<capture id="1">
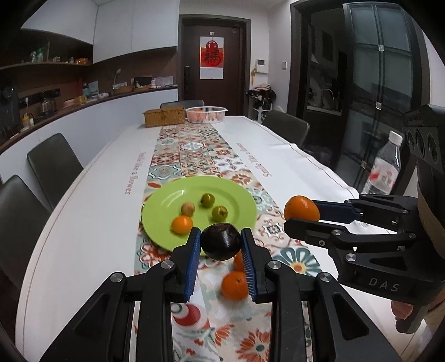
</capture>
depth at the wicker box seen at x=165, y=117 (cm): 92
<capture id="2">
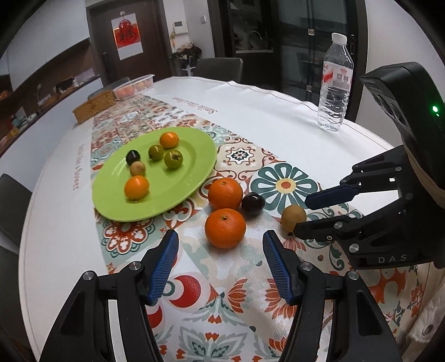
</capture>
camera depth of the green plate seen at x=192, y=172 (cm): 23
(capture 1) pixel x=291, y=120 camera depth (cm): 75
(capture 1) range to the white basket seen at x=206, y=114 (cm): 92
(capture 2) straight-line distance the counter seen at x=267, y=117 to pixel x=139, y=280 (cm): 39
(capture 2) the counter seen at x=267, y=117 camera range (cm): 36
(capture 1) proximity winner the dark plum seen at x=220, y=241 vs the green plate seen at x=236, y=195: dark plum
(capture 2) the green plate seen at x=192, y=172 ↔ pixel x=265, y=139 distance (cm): 15
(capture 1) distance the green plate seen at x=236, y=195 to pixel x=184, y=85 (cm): 221
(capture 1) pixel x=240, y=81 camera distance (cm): 211
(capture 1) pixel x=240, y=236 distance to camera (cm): 12
